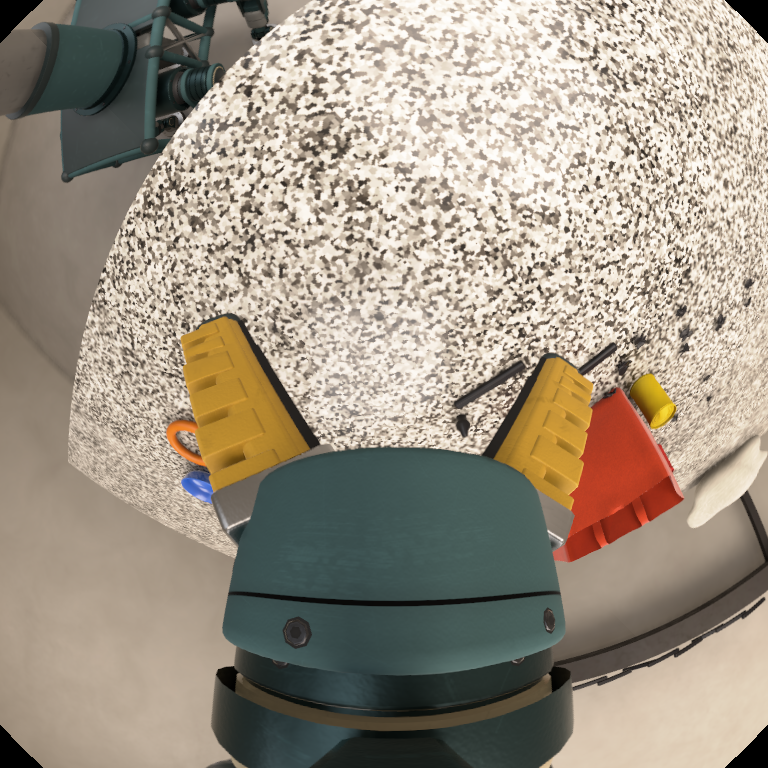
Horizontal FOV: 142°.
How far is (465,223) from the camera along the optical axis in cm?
21.2

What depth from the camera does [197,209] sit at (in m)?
0.20

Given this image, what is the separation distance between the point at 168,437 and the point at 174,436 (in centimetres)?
1.0

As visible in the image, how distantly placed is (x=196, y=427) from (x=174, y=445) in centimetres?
7.9

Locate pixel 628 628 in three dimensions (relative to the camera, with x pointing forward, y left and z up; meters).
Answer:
(0.759, -1.103, -1.103)

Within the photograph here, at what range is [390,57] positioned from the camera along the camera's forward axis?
0.412ft

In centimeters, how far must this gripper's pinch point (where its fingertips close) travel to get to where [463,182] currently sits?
16.7

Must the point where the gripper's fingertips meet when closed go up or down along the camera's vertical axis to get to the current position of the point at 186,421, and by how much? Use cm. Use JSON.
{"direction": "down", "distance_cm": 6.0}

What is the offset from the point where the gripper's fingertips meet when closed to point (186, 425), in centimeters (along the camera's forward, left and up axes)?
(24.3, 27.4, -6.5)

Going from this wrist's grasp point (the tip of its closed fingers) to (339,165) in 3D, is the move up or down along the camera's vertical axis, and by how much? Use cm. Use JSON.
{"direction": "up", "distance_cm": 14.9}

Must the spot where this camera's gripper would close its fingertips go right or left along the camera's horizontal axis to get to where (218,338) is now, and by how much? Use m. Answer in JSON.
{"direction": "left", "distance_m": 0.056}

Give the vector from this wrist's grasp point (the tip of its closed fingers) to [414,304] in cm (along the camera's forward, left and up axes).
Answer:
(14.4, -2.3, 6.0)

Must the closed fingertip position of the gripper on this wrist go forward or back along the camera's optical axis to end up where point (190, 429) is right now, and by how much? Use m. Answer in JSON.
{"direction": "forward", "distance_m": 0.245}

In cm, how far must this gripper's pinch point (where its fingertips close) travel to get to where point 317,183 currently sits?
16.7

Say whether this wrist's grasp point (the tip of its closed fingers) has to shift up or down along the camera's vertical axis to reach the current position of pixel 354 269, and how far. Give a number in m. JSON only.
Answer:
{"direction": "up", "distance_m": 0.085}

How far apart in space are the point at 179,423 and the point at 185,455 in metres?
0.08

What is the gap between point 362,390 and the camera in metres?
0.33

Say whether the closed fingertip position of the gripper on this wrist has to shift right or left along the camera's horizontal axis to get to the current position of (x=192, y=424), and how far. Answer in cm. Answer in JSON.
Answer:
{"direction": "left", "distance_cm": 26.5}

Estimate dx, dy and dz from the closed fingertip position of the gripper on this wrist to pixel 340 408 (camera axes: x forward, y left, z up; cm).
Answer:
(23.2, 5.3, -3.7)

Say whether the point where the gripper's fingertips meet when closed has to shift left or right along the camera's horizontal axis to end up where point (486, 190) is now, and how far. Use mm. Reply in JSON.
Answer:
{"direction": "right", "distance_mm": 73}
